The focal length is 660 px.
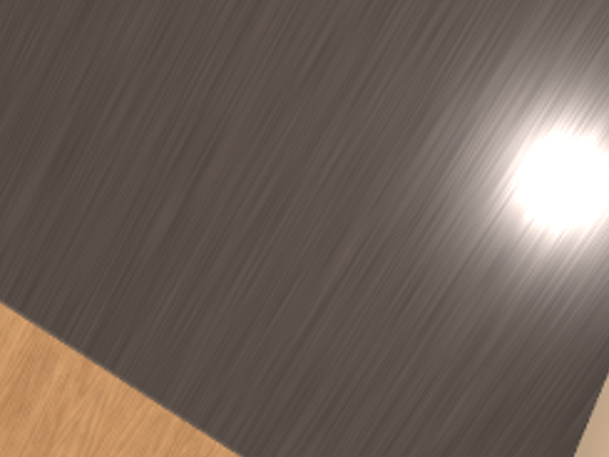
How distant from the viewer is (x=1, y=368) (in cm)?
118.1

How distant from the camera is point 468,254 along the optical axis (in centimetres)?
14.6

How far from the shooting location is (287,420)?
0.161 metres

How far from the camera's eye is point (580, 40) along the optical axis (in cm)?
13.7

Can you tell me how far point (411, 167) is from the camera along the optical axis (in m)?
0.150

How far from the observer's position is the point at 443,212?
0.148m

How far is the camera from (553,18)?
139 millimetres

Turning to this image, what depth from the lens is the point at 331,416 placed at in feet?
0.518
